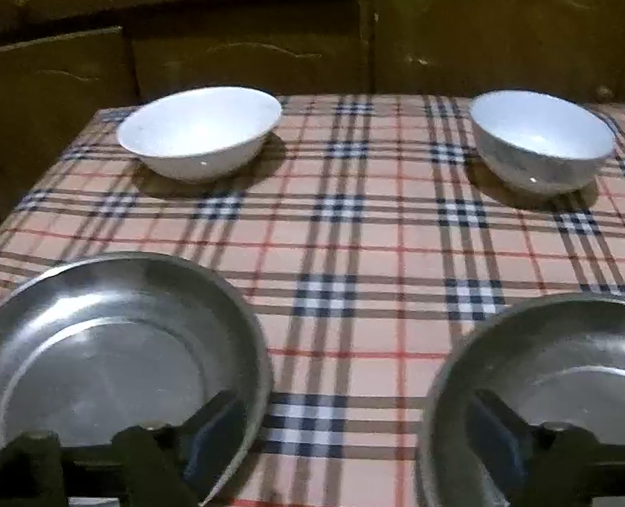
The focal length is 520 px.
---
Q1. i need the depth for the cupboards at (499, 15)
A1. 24.0 in

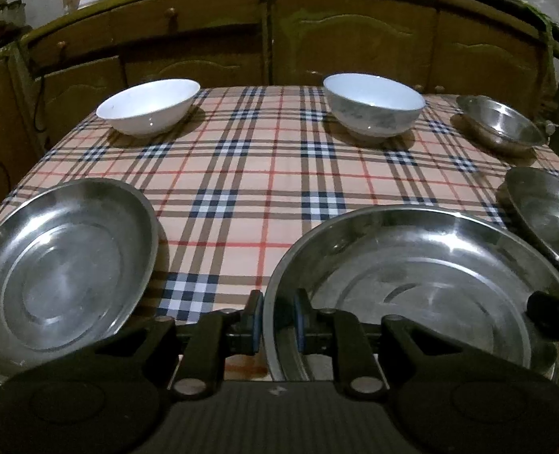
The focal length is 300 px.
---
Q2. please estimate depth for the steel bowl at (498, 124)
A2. 15.0 in

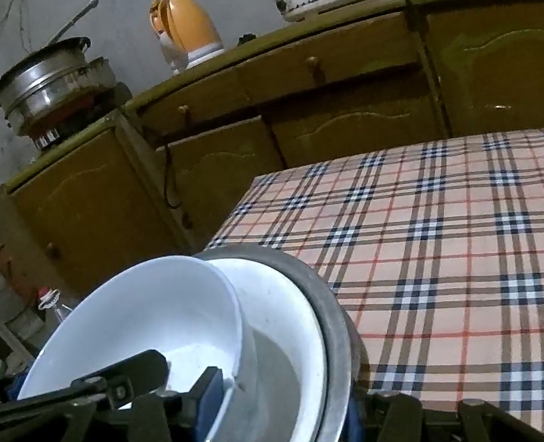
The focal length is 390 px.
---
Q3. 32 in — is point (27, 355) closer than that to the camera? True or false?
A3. false

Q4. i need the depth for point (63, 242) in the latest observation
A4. 42.2 in

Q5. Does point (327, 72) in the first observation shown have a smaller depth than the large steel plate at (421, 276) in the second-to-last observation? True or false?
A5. false

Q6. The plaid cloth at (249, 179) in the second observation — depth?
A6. 11.1 in

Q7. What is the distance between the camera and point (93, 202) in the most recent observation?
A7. 41.7 in

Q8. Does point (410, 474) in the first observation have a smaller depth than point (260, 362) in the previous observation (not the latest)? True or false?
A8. false

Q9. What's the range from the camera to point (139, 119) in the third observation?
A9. 40.6 in

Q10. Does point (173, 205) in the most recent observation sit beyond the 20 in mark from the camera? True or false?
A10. true

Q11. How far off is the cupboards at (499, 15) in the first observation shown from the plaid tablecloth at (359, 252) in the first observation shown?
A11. 18.0 in

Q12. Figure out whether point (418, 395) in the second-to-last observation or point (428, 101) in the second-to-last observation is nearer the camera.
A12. point (418, 395) in the second-to-last observation

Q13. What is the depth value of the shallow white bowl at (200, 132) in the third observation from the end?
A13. 18.8 in

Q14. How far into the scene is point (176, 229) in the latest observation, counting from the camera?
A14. 45.5 in

